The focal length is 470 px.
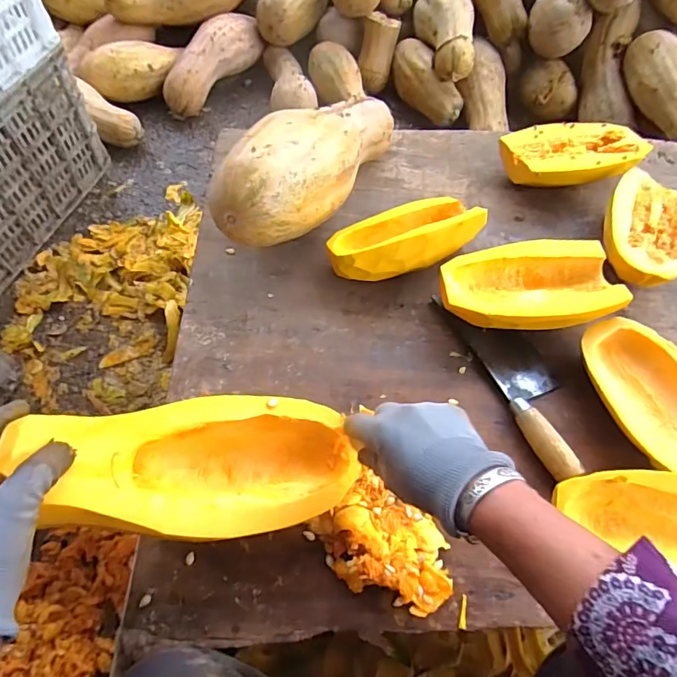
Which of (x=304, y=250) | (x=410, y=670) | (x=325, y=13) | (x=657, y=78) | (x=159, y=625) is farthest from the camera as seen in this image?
(x=325, y=13)

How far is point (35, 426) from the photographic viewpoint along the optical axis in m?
0.359

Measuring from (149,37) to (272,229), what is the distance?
1.194 metres

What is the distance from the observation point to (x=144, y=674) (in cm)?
31.2

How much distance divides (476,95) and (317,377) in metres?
1.009

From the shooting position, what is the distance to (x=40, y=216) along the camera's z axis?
1.007m

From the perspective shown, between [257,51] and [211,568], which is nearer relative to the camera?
[211,568]

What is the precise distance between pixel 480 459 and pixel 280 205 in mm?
355

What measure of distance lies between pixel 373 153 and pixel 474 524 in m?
0.563

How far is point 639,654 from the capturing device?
24.3 centimetres

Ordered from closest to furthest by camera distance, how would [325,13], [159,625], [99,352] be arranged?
1. [159,625]
2. [99,352]
3. [325,13]

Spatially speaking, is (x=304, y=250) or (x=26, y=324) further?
(x=26, y=324)

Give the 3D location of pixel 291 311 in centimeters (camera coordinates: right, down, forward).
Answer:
(-5.9, -3.5, 59.7)

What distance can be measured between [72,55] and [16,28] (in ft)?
1.600

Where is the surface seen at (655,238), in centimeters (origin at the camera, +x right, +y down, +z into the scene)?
(41.8, -13.2, 61.7)

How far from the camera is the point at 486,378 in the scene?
21.88 inches

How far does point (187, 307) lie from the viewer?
59.8 centimetres

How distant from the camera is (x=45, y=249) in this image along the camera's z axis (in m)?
1.018

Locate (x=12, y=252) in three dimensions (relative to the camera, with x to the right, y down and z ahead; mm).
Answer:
(-672, -177, 963)

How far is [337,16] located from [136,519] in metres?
1.424

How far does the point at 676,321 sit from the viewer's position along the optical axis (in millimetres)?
612

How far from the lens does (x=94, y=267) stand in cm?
97.4
